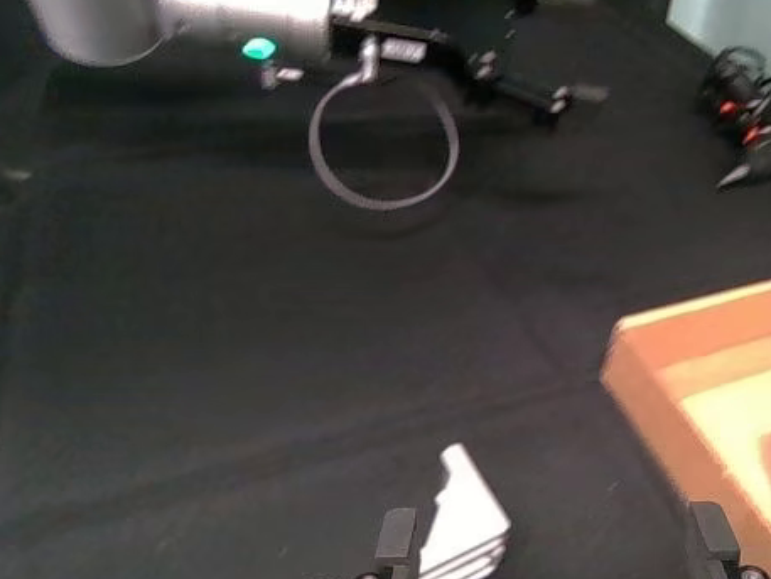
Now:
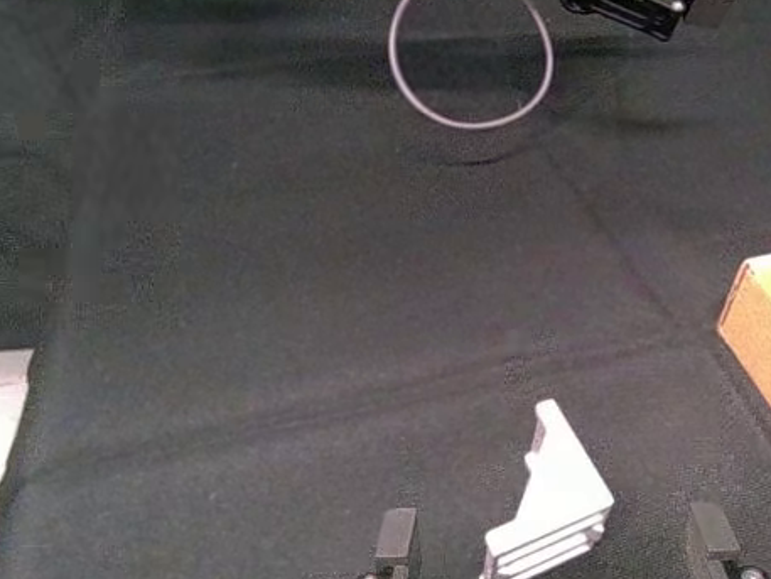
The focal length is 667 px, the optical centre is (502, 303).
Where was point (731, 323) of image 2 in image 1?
[611, 373]
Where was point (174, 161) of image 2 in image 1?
[111, 239]
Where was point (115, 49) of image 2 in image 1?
[47, 131]
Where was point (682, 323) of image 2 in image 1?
[572, 373]
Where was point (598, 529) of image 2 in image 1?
[499, 552]
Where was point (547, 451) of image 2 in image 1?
[453, 488]
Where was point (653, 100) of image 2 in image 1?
[549, 175]
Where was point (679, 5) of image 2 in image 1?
[558, 106]
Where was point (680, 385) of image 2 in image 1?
[570, 427]
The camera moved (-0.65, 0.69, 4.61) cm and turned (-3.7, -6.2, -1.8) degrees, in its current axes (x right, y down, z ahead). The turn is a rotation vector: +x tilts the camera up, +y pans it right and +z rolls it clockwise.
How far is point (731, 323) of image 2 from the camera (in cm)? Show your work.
Same point in image 1: (611, 373)
Lens distortion: small
With the camera's turn undone = (611, 373) rotated by (3.7, 6.2, 1.8) degrees = (684, 335)
Shift in x = 684 - 731 = -47 px
Pixels from centre = 684 - 502 = 182 px
Depth = (focal length * move right - pixels from centre * move ahead) / shift = (667 * (-0.65) - 182 * 4.61) / (-47) = (-433.55 - 839.02) / (-47) = -1272.57 / (-47) = 27.1 cm
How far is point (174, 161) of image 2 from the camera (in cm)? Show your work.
Same point in image 1: (111, 239)
Lens distortion: small
With the camera's turn undone = (111, 239) rotated by (3.7, 6.2, 1.8) degrees = (202, 189)
Shift in x = 202 - 174 = 28 px
Pixels from centre = 202 - 502 = -300 px
Depth = (focal length * move right - pixels from centre * move ahead) / shift = (667 * (-0.65) - (-300) * 4.61) / 28 = (-433.55 - (-1383)) / 28 = 949.45 / 28 = 33.9 cm
